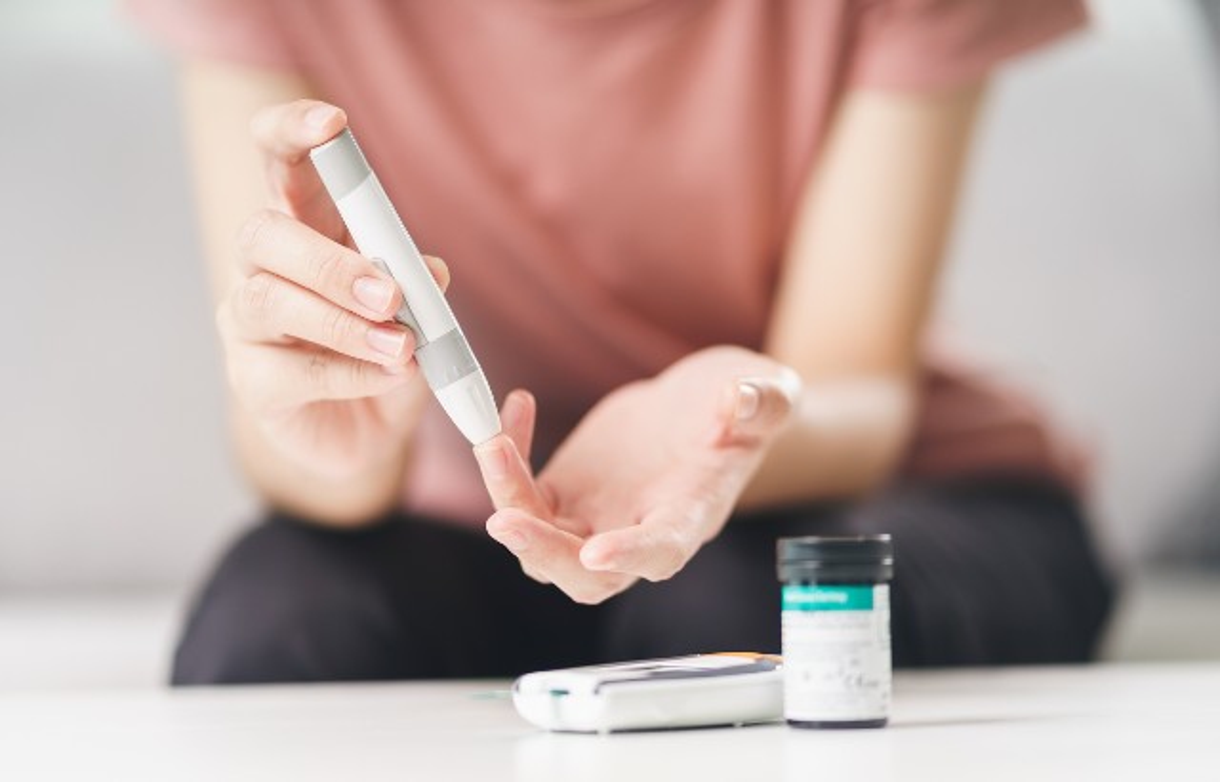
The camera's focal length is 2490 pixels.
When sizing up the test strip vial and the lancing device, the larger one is the lancing device.
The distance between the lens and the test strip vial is seven hundred two millimetres.
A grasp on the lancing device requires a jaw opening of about fifteen millimetres.
